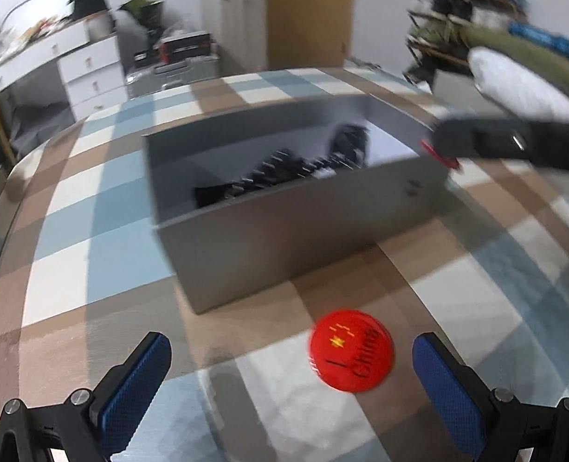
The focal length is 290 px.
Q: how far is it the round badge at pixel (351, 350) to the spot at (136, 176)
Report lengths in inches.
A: I get 9.3 inches.
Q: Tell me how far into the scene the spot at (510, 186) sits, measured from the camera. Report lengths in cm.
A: Maybe 24.8 centimeters.
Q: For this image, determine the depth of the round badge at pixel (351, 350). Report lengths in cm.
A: Its depth is about 12.5 centimeters.
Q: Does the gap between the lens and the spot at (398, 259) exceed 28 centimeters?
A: no
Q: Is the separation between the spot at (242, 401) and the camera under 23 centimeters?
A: yes
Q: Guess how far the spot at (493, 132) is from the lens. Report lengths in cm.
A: Roughly 8.1 centimeters from the viewpoint.
